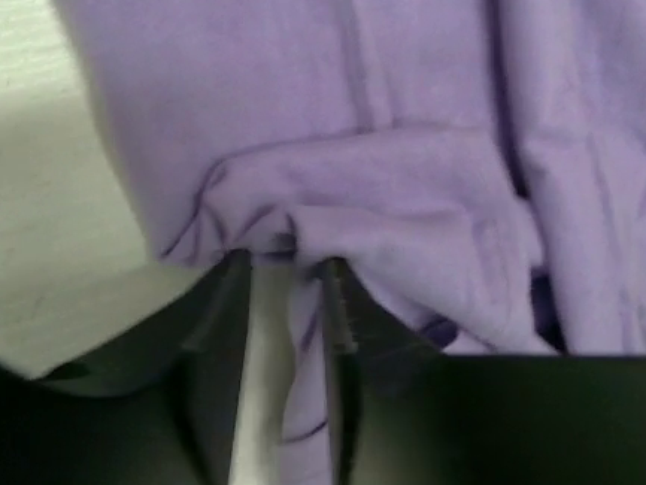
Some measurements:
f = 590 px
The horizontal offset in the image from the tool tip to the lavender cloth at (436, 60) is four centimetres to the right.
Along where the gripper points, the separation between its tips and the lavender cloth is six centimetres.
